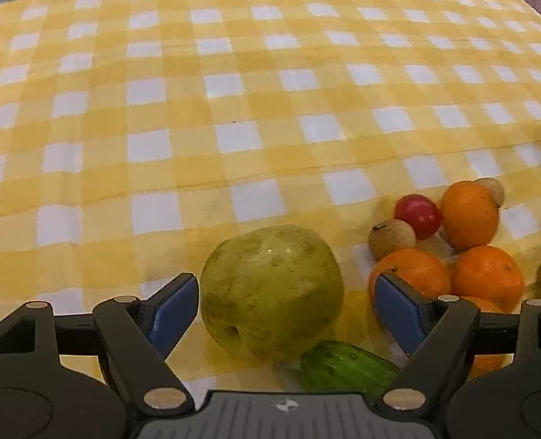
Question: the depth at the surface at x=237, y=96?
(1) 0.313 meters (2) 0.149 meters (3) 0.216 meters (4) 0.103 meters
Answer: 1

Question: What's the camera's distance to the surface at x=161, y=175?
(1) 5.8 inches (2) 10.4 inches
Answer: 2

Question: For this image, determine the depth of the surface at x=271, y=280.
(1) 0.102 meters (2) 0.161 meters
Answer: 2

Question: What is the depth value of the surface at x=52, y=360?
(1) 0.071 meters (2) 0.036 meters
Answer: 1

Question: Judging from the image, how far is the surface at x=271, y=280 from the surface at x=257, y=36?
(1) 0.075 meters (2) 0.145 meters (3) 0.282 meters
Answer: 3

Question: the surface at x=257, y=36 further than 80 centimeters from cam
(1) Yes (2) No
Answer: 2

